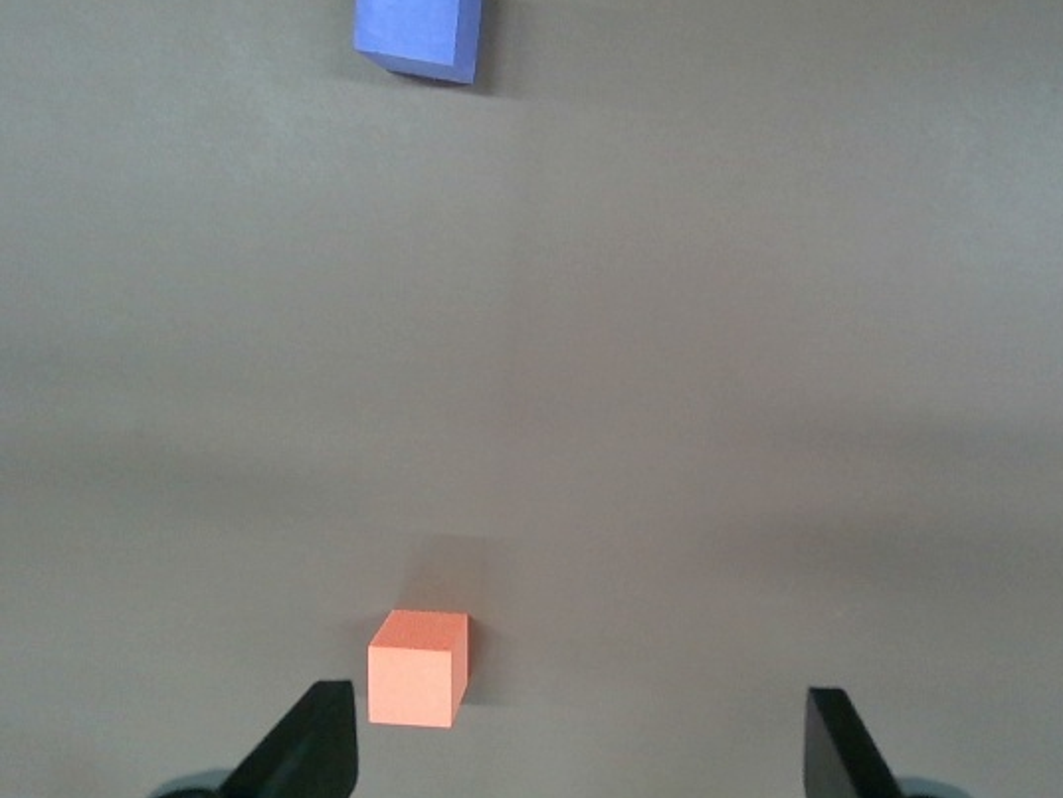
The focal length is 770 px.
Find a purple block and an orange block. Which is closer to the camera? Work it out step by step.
Purple block: pixel (416, 10), depth ≈ 44.6 cm
Orange block: pixel (416, 668), depth ≈ 54.7 cm
Depths: 44.6 < 54.7
Answer: purple block
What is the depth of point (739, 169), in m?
0.52
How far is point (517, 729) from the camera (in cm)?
62.6
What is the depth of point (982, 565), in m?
0.59
